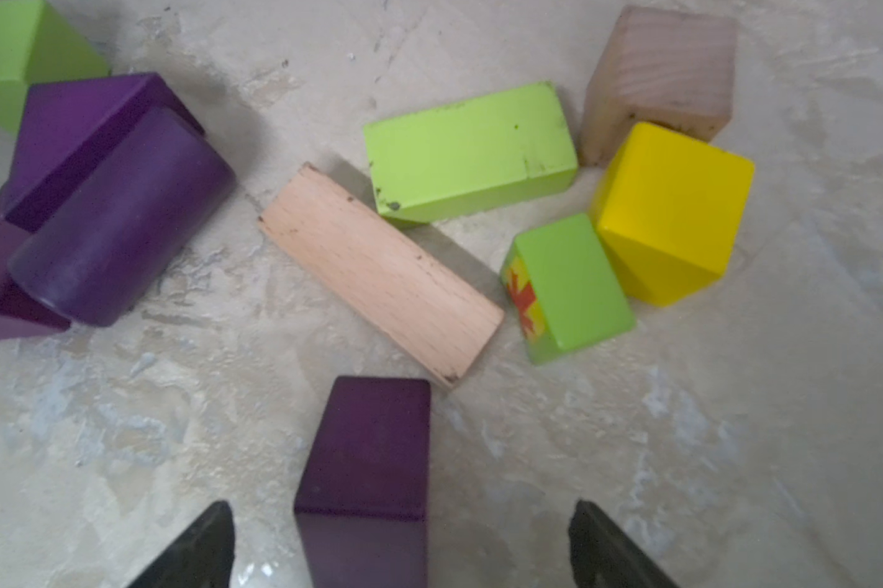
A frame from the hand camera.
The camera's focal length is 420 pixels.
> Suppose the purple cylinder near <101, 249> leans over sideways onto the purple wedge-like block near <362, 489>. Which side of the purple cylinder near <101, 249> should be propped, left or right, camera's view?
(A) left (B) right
(B)
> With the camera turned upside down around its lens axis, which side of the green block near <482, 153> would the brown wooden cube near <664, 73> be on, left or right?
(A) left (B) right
(A)
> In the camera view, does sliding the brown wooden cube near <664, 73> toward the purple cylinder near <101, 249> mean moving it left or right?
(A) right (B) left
(B)
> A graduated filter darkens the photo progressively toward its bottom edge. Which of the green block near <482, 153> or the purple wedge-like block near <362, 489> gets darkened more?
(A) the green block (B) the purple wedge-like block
(B)
